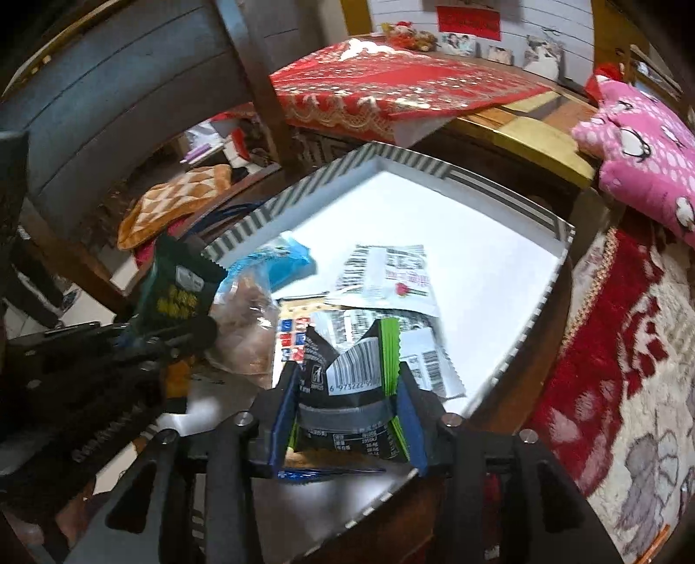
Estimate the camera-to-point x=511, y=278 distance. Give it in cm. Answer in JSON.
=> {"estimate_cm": 17.2}
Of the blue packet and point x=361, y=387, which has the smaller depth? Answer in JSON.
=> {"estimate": "point x=361, y=387"}
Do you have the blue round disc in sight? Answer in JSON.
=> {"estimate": false}
